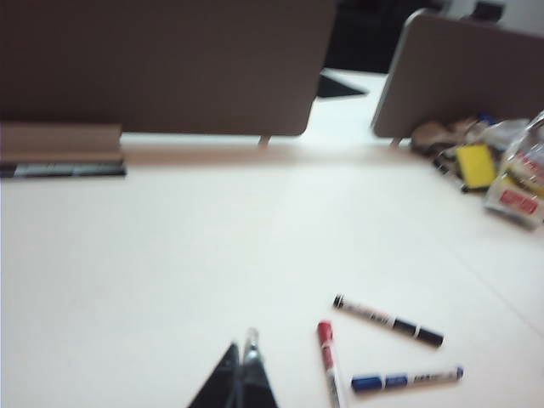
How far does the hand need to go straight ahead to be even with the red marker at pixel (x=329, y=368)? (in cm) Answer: 22.3 centimetres
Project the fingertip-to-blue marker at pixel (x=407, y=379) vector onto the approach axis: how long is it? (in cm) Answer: 22.2 centimetres
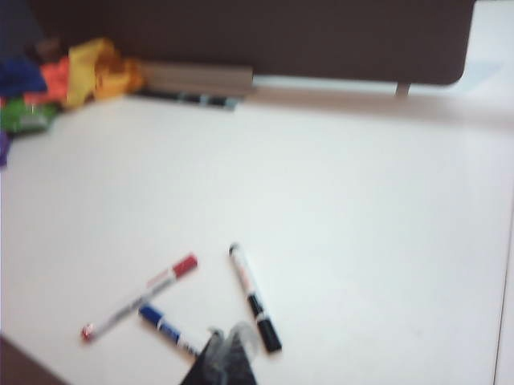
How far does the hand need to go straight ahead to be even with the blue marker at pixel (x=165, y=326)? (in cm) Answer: 18.4 centimetres
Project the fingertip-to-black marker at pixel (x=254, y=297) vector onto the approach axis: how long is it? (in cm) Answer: 20.9 centimetres
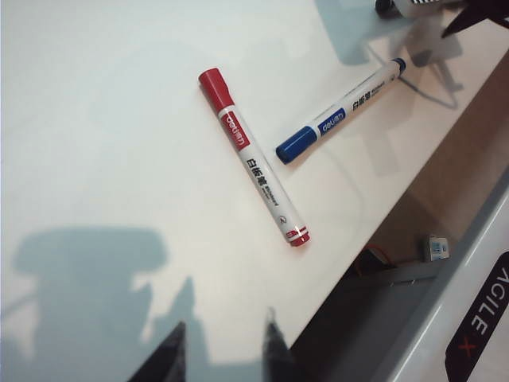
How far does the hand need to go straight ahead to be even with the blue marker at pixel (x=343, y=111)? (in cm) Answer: 21.7 centimetres
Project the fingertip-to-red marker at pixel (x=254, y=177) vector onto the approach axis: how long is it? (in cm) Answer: 16.9 centimetres
